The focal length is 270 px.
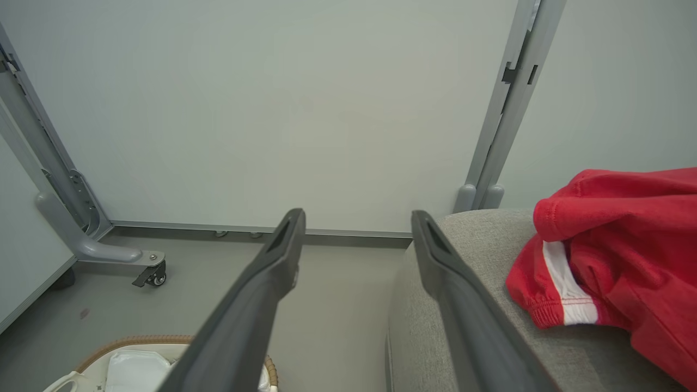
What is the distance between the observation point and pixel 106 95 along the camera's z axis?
1.748 feet

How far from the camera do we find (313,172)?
0.626 m

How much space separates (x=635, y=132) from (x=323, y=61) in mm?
676

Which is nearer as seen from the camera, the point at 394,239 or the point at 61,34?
the point at 61,34

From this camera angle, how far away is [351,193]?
65.5cm

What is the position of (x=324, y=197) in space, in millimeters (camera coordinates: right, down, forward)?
(-60, 7, 664)

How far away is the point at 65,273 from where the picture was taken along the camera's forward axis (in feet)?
2.033

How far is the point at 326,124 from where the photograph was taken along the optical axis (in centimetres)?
56.2

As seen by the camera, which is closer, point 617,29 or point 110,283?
point 617,29

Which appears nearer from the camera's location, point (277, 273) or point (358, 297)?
point (277, 273)

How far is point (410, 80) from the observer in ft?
1.672

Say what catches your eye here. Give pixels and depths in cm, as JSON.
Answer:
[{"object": "seat", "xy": [462, 234], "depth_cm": 33.4}]

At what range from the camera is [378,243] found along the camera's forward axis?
31.15 inches

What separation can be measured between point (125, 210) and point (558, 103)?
1063mm

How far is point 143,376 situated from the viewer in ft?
1.289

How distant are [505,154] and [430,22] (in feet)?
1.055

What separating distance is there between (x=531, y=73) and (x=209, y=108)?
2.095 feet

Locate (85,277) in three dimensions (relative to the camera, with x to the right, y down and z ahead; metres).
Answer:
(-0.681, 0.213, 0.660)
